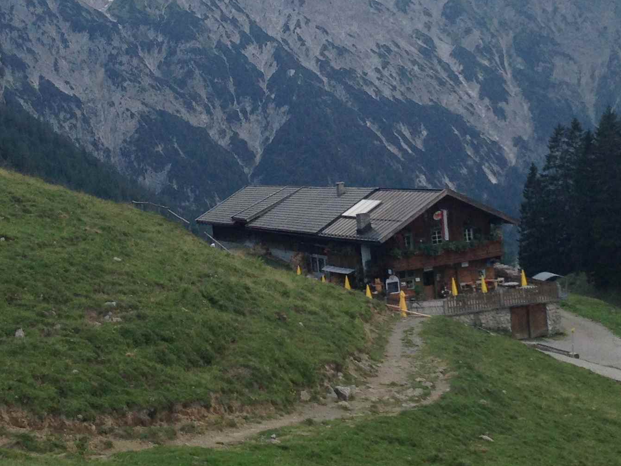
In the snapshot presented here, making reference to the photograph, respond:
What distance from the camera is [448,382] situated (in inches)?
1157

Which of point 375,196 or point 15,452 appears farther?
point 375,196

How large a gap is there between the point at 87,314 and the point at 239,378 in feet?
17.3

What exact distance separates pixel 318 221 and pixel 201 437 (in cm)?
3788

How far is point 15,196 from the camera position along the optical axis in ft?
113

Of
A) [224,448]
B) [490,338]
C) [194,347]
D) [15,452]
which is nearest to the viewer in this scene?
[15,452]

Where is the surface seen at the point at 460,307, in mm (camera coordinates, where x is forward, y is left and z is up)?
(48357, -9085, -4481)

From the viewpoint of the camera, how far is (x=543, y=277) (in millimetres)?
53954

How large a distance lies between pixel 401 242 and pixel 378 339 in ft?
57.2

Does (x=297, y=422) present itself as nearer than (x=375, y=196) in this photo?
Yes

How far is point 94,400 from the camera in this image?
772 inches

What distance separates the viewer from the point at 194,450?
18665 millimetres

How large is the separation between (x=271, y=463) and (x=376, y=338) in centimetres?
1826

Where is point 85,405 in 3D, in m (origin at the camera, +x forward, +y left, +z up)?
(19.29, 5.69, -4.33)

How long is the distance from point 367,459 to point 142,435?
579 cm

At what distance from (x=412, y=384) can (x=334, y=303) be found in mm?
9948

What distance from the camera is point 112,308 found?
25100 mm

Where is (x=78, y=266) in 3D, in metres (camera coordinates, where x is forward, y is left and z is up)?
(27.72, 8.54, -1.26)

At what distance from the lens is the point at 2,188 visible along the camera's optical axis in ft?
116

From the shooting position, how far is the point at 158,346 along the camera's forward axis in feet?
77.4

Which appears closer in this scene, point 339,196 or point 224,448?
point 224,448

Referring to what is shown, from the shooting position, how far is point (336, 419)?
2361cm

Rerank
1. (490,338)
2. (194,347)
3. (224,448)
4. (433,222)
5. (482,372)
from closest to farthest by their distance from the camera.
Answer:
(224,448)
(194,347)
(482,372)
(490,338)
(433,222)
